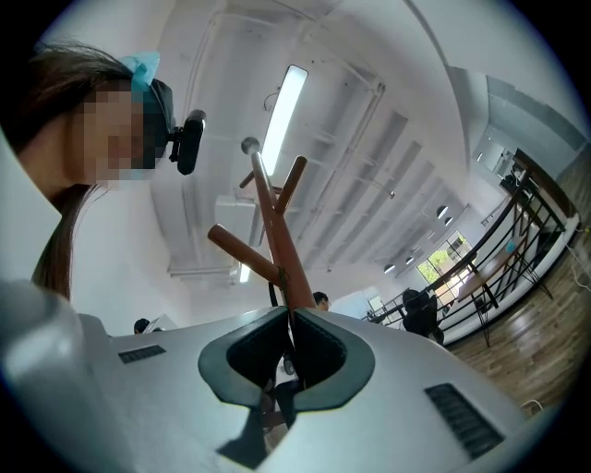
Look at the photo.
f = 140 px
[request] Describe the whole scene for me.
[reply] A wide fisheye view looks up from a gripper with dark jaws toward a brown wooden stand with several branching pegs. A person with long dark hair, a blurred face and a device strapped to their head leans in at the left. Behind them is a white room with a high ceiling, a long bright light, a dark railing and a wooden-looking floor.
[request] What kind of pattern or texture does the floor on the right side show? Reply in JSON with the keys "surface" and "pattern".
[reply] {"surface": "floor", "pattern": "wood grain planks"}
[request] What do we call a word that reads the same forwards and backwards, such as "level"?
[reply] A word that reads the same in both directions is called a palindrome.
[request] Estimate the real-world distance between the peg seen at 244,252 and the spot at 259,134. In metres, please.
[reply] 1.96
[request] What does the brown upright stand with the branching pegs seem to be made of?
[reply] It seems to be made of wood.
